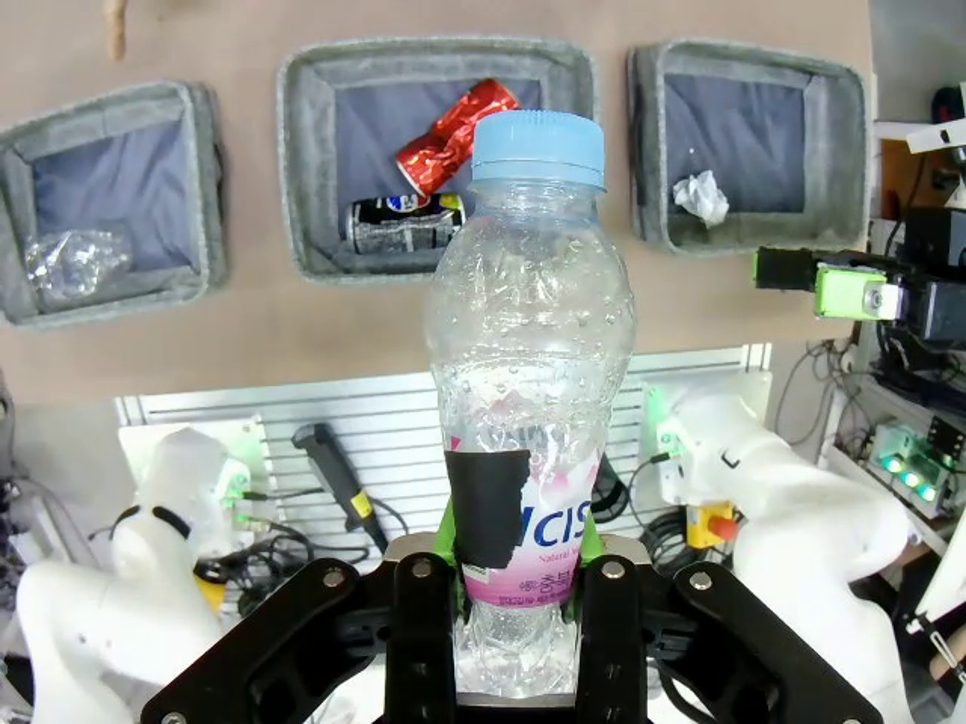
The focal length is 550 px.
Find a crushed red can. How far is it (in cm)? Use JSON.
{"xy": [433, 157], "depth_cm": 47.5}
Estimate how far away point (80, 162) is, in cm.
45.2
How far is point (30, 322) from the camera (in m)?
0.45
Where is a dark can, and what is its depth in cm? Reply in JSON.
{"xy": [397, 225], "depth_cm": 49.6}
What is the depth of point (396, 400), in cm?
77.6
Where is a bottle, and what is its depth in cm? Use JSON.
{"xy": [532, 323], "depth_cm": 10.4}
